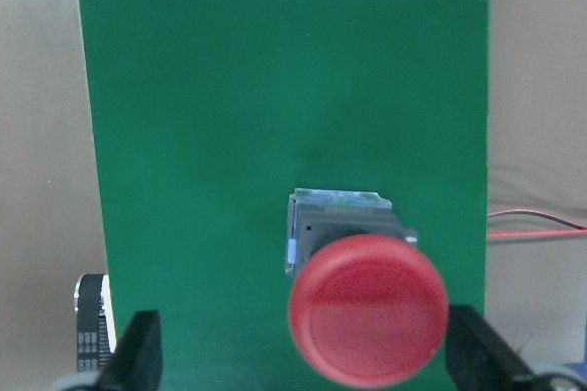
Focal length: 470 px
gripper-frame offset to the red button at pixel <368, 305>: 17 mm right, 18 mm up, 29 mm back.
